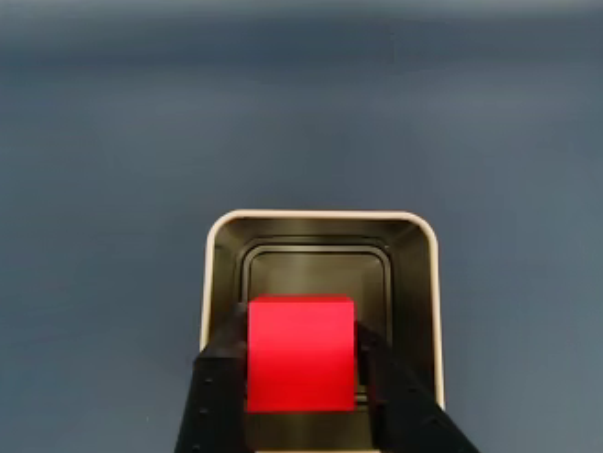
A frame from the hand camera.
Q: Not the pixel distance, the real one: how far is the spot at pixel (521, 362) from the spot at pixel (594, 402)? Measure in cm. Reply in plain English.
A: The spot at pixel (521, 362) and the spot at pixel (594, 402) sit about 3.6 cm from each other.
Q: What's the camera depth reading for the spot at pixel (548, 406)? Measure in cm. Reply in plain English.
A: The depth of the spot at pixel (548, 406) is 19.6 cm.
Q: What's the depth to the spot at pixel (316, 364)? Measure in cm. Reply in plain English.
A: The spot at pixel (316, 364) lies at roughly 13.6 cm from the camera.
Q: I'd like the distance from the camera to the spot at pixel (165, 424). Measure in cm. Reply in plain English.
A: The image puts the spot at pixel (165, 424) at a depth of 19.5 cm.
